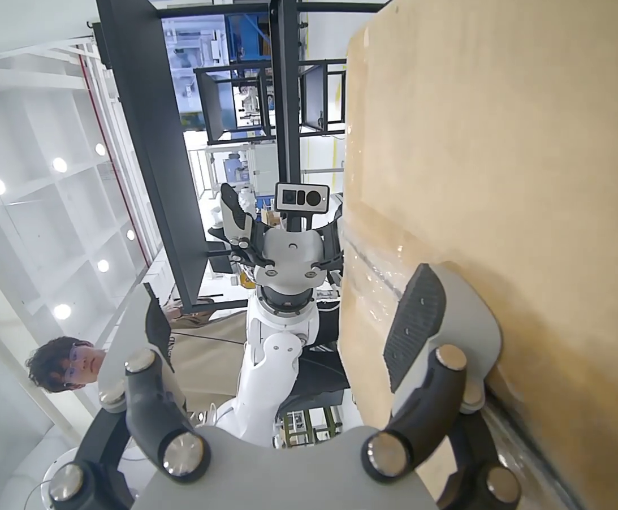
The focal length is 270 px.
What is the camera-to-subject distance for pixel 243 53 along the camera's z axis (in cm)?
301.2

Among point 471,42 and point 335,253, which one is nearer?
point 471,42

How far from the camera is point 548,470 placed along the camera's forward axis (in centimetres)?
7.2

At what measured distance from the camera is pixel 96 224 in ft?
13.67

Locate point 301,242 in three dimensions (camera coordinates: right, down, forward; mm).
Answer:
(-8, -8, 260)

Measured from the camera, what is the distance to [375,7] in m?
0.77

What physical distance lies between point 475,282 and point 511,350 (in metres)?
0.02

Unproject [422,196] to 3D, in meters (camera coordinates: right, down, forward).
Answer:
(0.046, -0.022, 0.111)

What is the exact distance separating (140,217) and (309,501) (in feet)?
17.97

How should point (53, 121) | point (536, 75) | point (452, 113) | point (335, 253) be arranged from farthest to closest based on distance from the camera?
1. point (53, 121)
2. point (335, 253)
3. point (452, 113)
4. point (536, 75)

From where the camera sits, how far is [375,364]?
0.18 metres

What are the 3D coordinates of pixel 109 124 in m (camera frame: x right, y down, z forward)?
(-3.036, -1.968, 3.986)

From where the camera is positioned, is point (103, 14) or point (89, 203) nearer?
point (103, 14)

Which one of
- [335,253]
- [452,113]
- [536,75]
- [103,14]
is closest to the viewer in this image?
[536,75]

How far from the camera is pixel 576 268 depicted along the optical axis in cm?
6.2

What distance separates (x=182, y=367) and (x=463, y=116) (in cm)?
87.6

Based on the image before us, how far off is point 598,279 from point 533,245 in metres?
0.01

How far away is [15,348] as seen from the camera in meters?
2.71

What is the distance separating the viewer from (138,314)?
96 millimetres

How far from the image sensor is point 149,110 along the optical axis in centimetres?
61.1

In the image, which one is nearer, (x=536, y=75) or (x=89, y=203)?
(x=536, y=75)

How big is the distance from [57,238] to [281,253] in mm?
4637

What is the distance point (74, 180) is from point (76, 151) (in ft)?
1.45
